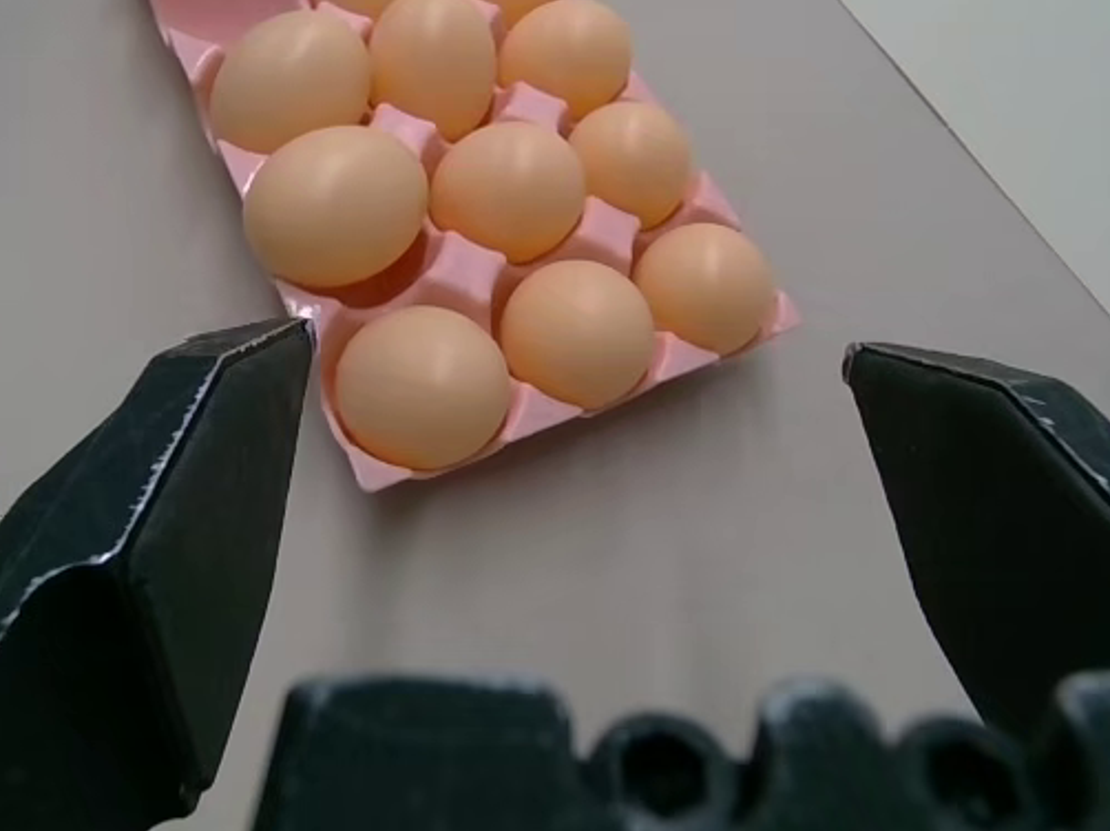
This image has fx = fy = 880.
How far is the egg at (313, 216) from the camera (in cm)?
21.8
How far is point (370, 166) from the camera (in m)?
0.216
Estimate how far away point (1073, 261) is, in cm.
34.6
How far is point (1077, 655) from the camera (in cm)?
6.5
